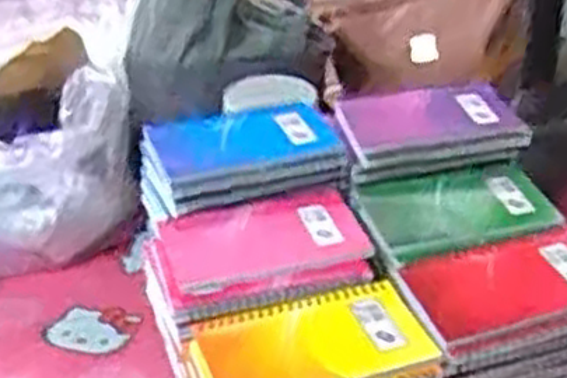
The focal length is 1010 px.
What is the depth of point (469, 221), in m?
0.72
